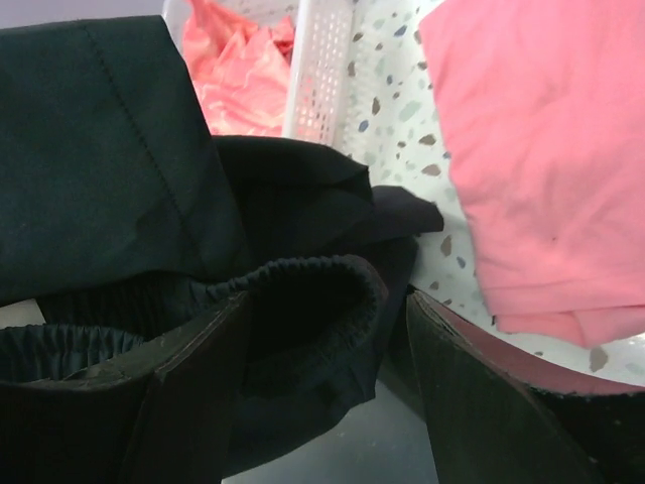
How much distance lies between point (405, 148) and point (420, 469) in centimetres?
33.5

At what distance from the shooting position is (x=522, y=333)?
337 millimetres

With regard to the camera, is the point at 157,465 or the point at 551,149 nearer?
the point at 157,465

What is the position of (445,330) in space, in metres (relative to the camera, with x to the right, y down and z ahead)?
(0.030, 0.021, 0.101)

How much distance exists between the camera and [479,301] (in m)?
0.365

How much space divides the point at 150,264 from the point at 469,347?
103 millimetres

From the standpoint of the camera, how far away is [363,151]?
45.8 centimetres

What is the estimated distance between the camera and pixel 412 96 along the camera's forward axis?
409 mm

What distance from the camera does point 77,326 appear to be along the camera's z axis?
0.463 ft

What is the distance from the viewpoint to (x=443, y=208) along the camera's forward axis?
1.273ft

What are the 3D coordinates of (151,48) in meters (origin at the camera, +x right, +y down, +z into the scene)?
(-0.055, -0.061, 0.121)

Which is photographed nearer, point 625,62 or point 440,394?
point 440,394

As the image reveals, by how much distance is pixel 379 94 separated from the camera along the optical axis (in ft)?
1.442

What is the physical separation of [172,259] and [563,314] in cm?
28.6

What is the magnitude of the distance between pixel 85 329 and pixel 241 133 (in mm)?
424

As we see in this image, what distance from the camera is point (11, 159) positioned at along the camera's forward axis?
4.55 inches

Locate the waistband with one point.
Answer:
[303,287]

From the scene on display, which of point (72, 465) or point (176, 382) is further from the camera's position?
point (176, 382)
